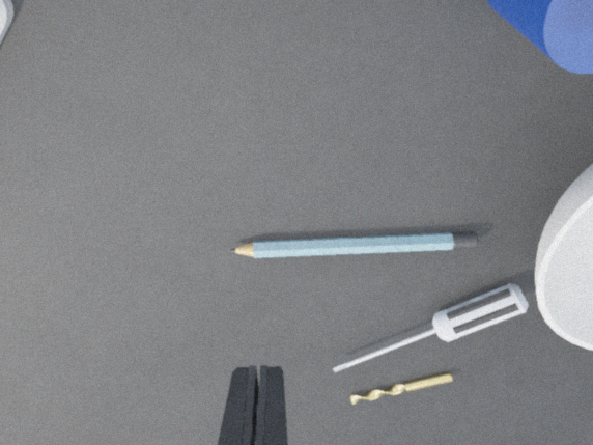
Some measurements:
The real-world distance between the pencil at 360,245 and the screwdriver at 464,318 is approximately 8 centimeters.
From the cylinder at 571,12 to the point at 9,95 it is 21 centimeters.
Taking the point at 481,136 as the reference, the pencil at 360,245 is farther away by 3 centimeters.
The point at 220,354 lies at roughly 31 centimeters from the camera.
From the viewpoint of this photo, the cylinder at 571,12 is 12 centimeters away.
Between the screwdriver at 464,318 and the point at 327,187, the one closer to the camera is the point at 327,187.
